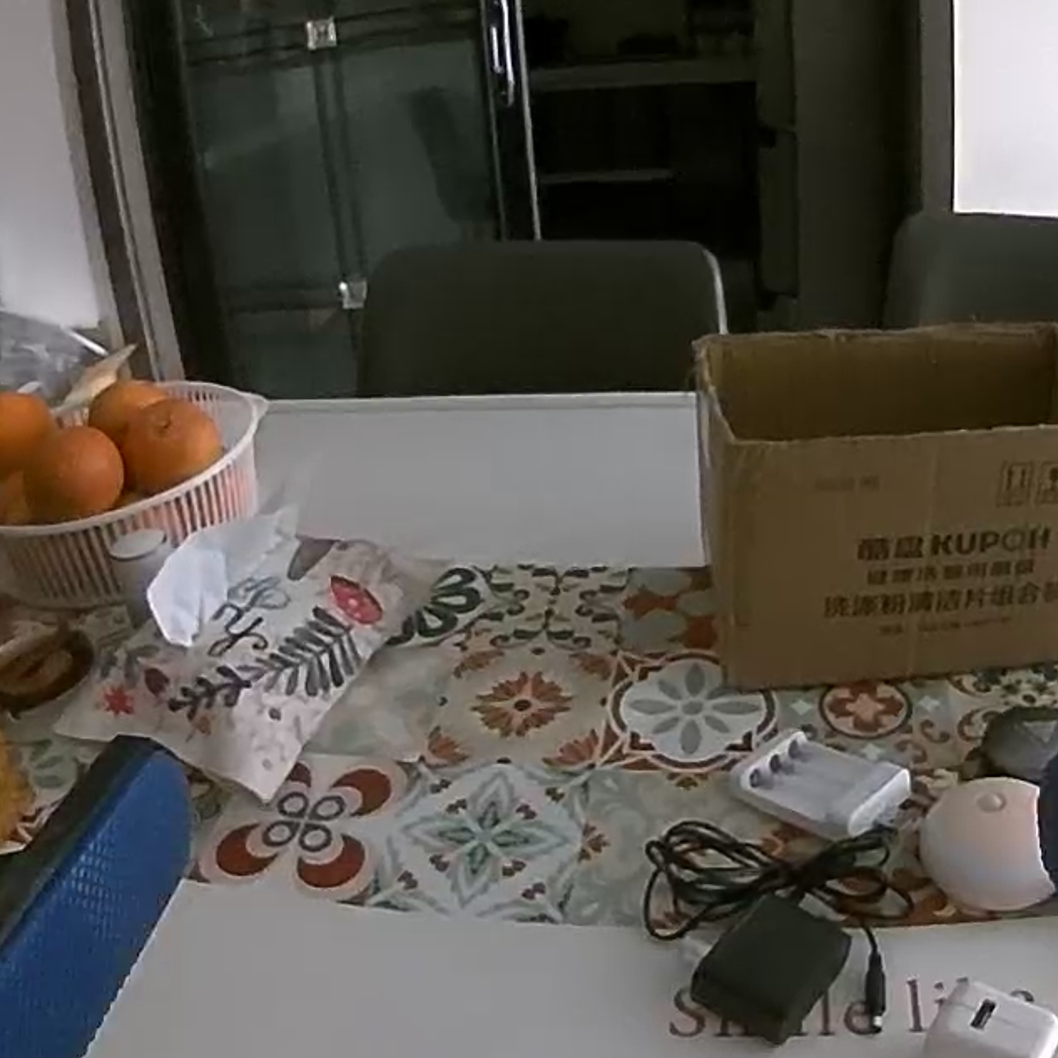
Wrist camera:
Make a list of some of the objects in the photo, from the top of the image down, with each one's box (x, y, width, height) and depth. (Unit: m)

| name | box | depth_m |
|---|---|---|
| black chair | [361, 241, 364, 155] | 0.996 |
| orange fruit | [122, 398, 102, 100] | 0.656 |
| orange fruit | [25, 426, 99, 97] | 0.612 |
| floral tissue pack | [58, 538, 383, 263] | 0.475 |
| white battery charger | [727, 730, 184, 109] | 0.449 |
| white round device | [918, 777, 135, 136] | 0.393 |
| black power adapter | [689, 898, 160, 147] | 0.356 |

